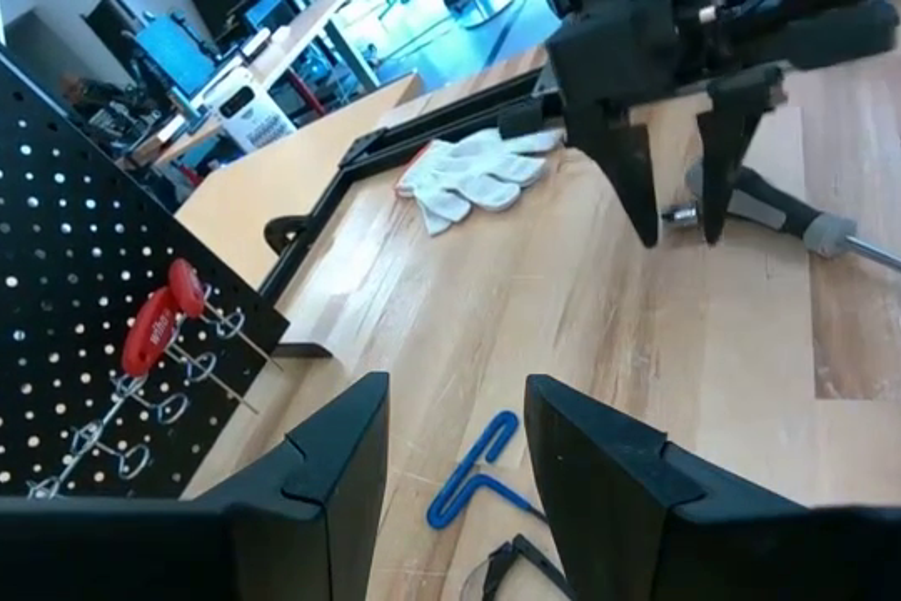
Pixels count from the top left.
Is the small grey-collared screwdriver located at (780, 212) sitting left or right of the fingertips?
right

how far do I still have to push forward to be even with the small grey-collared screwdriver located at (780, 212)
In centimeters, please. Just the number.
19.8

